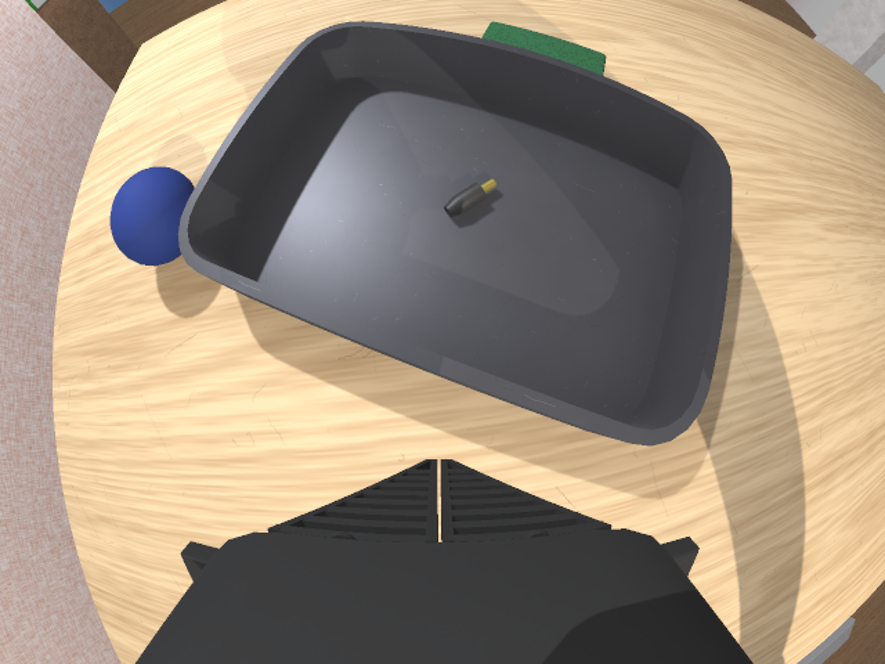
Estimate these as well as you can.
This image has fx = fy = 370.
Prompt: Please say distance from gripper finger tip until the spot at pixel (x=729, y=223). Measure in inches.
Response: 7.4

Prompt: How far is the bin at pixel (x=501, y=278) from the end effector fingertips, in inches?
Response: 4.5

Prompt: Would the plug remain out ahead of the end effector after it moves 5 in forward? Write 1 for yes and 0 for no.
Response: 0

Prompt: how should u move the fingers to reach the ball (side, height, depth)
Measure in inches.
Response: left: 6.6 / up: 4.2 / forward: 2.2

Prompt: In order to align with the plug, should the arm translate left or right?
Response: right

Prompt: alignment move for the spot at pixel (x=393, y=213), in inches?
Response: left: 1.0 / up: 4.0

